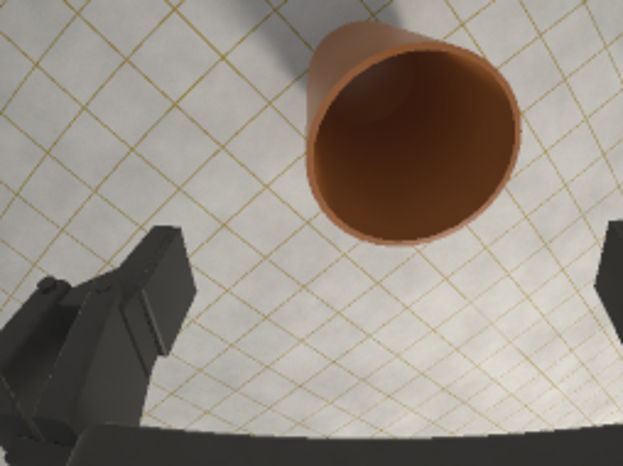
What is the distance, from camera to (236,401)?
42.6 centimetres

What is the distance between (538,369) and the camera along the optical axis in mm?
471

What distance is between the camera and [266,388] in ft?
1.386

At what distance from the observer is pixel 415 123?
0.281 meters

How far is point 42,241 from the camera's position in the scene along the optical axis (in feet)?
1.043

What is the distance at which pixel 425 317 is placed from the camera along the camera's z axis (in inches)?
15.87

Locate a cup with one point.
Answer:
(405, 133)

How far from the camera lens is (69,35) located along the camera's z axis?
25.2 centimetres
